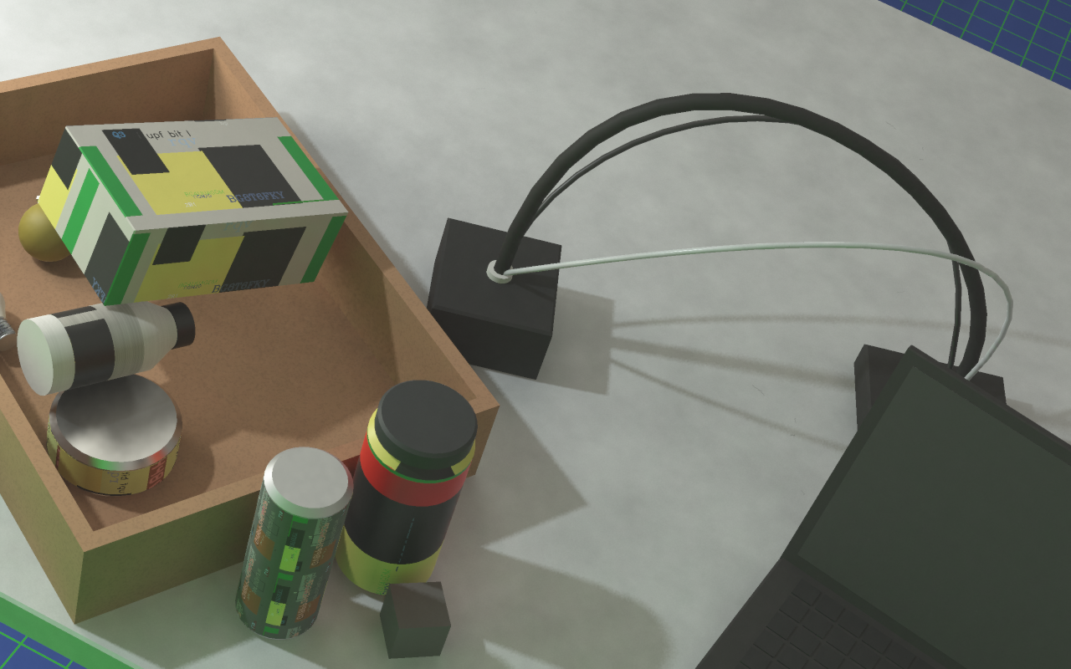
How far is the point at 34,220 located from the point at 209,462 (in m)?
0.219

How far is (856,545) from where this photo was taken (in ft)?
4.278

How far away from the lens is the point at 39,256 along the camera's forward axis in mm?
1345

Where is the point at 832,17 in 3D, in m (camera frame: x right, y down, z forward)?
(0.285, -0.304, 1.831)

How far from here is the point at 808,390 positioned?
4.829 feet

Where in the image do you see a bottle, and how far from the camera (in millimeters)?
(99, 343), 1218 millimeters

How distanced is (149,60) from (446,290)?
289mm

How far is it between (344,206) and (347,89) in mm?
235

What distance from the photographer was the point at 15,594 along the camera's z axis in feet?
3.854

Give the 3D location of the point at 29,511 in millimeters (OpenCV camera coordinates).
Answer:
(-313, 109, 1182)

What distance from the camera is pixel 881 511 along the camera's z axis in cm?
128.7

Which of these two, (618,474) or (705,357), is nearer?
(618,474)

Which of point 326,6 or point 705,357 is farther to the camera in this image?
point 326,6

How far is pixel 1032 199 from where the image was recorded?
1.711 meters

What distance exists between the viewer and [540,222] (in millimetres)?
1527

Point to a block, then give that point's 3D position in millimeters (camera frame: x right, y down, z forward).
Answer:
(415,620), at (-75, 178, 1194)

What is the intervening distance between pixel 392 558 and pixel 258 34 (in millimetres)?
574

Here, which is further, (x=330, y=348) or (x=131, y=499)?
(x=330, y=348)

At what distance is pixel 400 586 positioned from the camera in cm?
120.8
